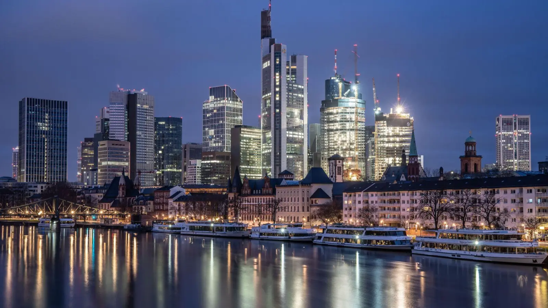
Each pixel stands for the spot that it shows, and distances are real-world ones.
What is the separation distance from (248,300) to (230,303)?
8.10 ft

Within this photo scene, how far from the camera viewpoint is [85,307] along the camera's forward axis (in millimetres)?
65000

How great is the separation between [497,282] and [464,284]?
14.0ft

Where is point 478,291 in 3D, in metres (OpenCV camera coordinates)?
(23.39, 15.78, 74.12)

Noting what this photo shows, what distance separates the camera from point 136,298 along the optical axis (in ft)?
228

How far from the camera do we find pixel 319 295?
7225 centimetres

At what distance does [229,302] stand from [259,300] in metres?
3.29

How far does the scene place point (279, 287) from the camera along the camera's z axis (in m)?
77.1

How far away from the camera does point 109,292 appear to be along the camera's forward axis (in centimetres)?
7306

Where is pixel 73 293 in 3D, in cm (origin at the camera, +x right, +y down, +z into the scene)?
(-2263, 1576, 7294)

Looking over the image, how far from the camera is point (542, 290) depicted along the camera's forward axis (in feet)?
245

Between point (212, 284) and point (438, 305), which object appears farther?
point (212, 284)

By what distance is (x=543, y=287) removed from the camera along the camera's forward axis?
7588 cm

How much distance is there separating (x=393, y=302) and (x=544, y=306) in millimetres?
15164

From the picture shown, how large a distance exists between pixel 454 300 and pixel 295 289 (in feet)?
58.8

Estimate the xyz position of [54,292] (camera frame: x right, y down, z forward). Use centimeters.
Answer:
(-2510, 1583, 7419)

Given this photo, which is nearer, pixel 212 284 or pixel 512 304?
pixel 512 304

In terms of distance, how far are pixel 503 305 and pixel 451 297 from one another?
5.86m

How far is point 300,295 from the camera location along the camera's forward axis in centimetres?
7194

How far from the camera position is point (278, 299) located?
69125mm
